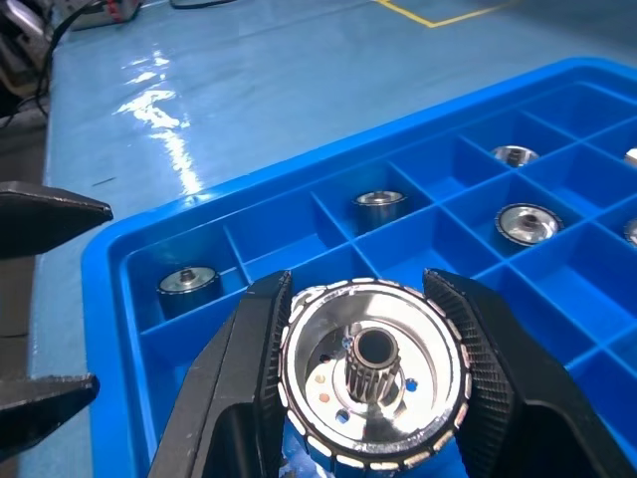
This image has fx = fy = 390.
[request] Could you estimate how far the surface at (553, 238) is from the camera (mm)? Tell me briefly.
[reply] In camera coordinates, the surface at (553, 238) has a depth of 196 millimeters.
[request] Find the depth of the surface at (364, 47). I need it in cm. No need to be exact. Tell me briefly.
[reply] Measured from the camera, the surface at (364, 47) is 50 centimeters away.
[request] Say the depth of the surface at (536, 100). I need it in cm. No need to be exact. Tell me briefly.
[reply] The estimated depth of the surface at (536, 100) from the camera is 28 centimeters.
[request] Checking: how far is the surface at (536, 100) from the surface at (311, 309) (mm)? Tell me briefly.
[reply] Measured in 3D, the distance from the surface at (536, 100) to the surface at (311, 309) is 278 millimeters.
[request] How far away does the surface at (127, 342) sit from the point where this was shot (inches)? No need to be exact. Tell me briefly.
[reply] The estimated depth of the surface at (127, 342) from the camera is 7 inches.
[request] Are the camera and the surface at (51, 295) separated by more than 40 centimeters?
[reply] nope
